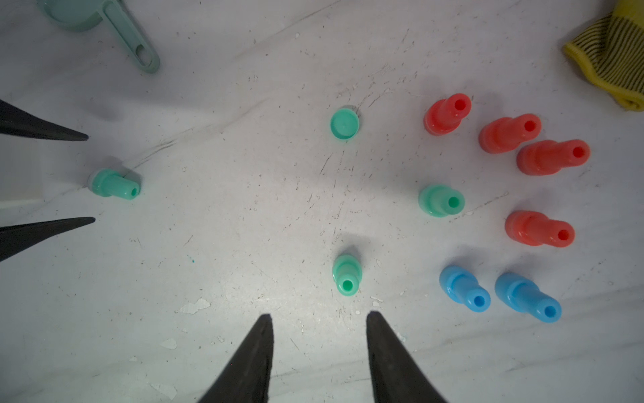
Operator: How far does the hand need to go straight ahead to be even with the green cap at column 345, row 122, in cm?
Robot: 15.3cm.
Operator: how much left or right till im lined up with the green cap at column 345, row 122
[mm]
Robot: Right by 24mm.
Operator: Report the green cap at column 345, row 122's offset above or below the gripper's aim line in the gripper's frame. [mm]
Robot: Up by 52mm.
